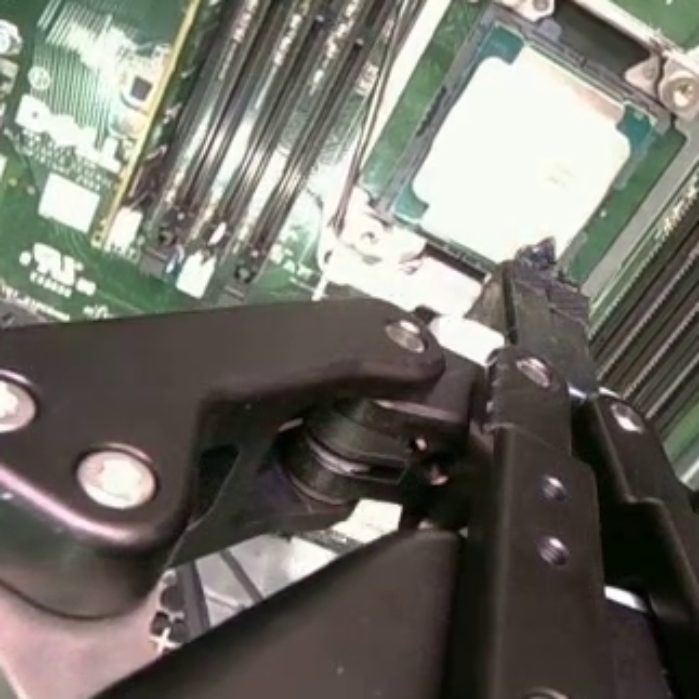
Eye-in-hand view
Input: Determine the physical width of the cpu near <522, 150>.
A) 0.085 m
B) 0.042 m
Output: B
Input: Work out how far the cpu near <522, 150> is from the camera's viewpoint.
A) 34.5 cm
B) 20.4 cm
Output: B
